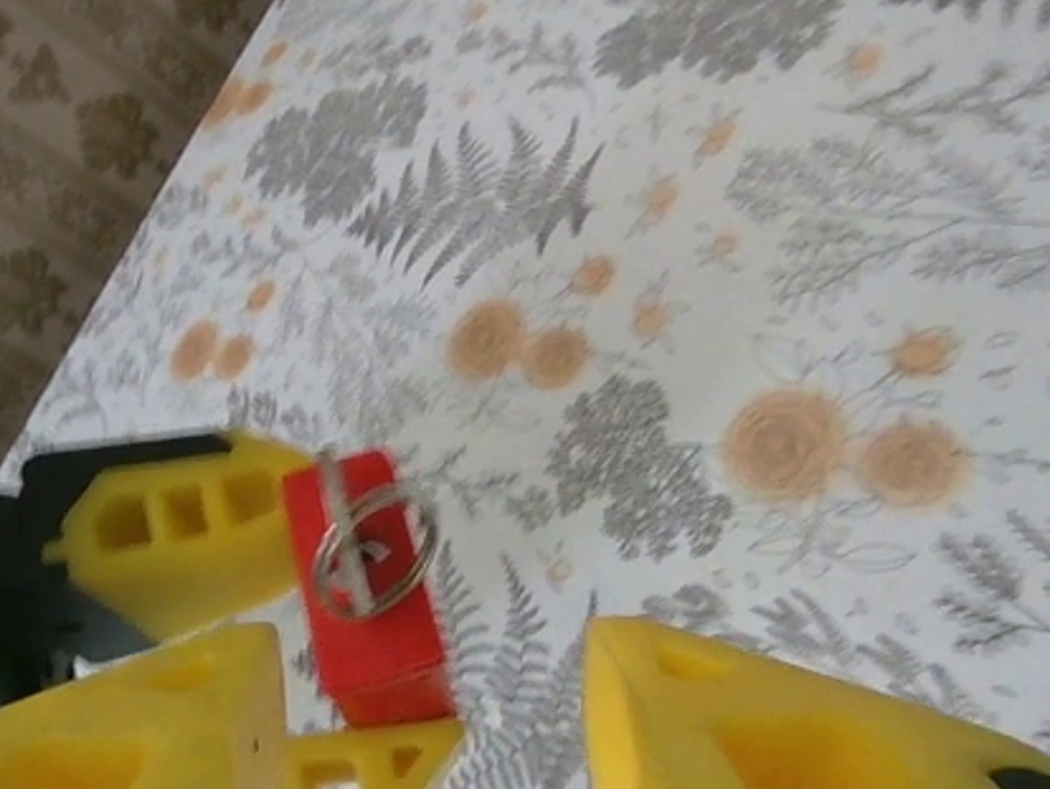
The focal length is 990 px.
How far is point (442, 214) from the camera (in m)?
0.506
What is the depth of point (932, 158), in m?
0.354
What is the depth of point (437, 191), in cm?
51.9
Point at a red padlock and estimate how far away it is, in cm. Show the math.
Location: (376, 638)
Edge pixels: (350, 456), (388, 723)
Size in the image = √((388 − 350)² + (723 − 456)²) = 270 px
True size ≈ 4.4 cm
Depth = focal length × true size / size in the image = 990 × 4.4 / 270 = 16.1 cm
